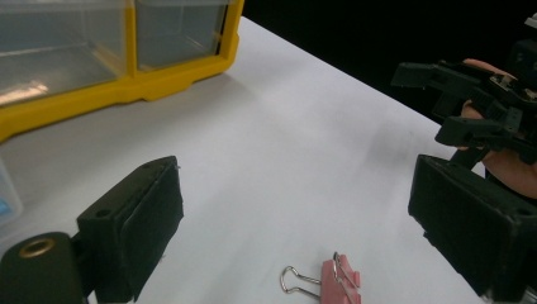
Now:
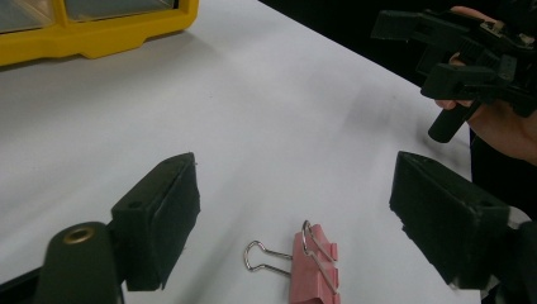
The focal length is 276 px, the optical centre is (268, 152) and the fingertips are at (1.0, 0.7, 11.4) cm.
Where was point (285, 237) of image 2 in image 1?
[314, 264]
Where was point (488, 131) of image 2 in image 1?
[501, 170]
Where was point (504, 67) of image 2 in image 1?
[510, 119]
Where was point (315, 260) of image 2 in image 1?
[343, 286]
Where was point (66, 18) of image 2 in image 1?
[136, 70]
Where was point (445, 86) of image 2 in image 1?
[456, 135]
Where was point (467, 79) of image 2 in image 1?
[476, 130]
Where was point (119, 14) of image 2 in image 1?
[173, 63]
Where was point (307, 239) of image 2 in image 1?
[337, 267]
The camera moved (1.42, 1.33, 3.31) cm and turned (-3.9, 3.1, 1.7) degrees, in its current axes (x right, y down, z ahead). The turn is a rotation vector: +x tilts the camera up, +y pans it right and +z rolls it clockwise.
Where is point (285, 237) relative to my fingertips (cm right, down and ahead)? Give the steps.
Same point in image 1: (314, 264)
Lens distortion: small
With the camera's turn undone = (314, 264) rotated by (3.9, -3.1, -1.7) degrees = (301, 241)
Parallax in x = 301 - 285 = 16 px
Pixels from centre = 301 - 268 = 33 px
Depth = (focal length * move right - pixels from centre * move ahead) / parallax = (276 * 1.42 - 33 * 3.31) / 16 = (391.92 - 109.23) / 16 = 282.69 / 16 = 17.7 cm
Right of the camera = (x - centre x) * depth / focal length = (285 - 268) * 17.7 / 276 = 1.1 cm
Down from the camera = (y - centre y) * depth / focal length = (237 - 152) * 17.7 / 276 = 5.5 cm
Offset = (right, down, depth) - fingertips = (1.1, 5.5, 17.7) - (1.0, 0.7, 11.4) = (0.1, 4.8, 6.3) cm
Between the fingers? no
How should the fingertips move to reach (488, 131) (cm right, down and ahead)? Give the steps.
Same point in image 1: (501, 170)
Lens distortion: small, but the shift is too small to rely on once the turn is undone
Estimated depth ~ 27.6 cm
Right of the camera ~ 22.2 cm
Down from the camera ~ -2.2 cm
Offset = (right, down, depth) - fingertips = (22.2, -2.2, 27.6) - (1.0, 0.7, 11.4) = (21.2, -2.9, 16.2) cm
Between the fingers? no
